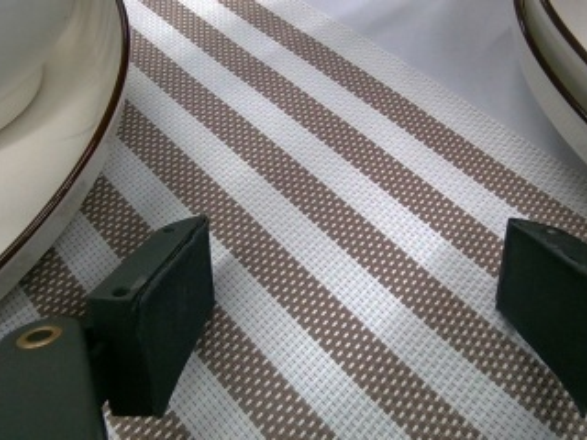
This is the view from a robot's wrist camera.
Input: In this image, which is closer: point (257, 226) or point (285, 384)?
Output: point (285, 384)
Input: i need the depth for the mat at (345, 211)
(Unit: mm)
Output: ~114 mm
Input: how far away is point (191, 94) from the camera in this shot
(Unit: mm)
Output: ~141 mm
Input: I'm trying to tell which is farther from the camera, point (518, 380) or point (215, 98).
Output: point (215, 98)
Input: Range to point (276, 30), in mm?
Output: ~156 mm
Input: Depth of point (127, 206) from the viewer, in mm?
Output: ~119 mm
